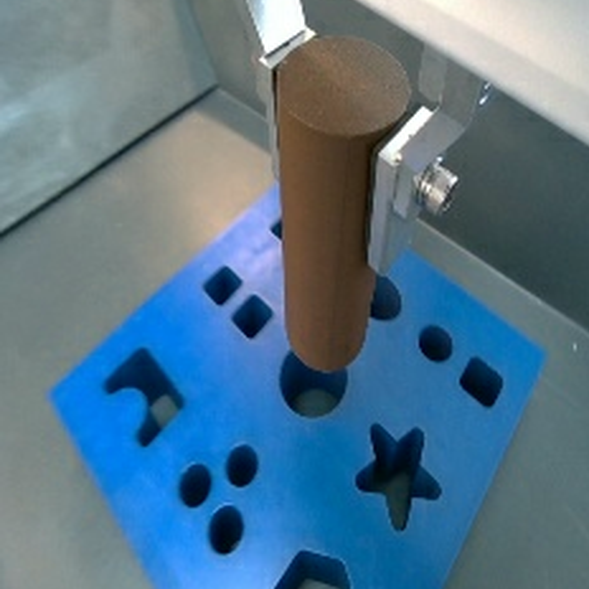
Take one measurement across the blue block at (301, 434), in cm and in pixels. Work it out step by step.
True size ~ 24.0 cm
Opposite edges: (105, 342), (473, 516)
Size in pixels = sqrt((473 - 105)**2 + (516 - 342)**2) = 407 px
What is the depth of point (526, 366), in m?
0.251
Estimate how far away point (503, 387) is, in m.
0.244
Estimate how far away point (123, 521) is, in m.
0.208
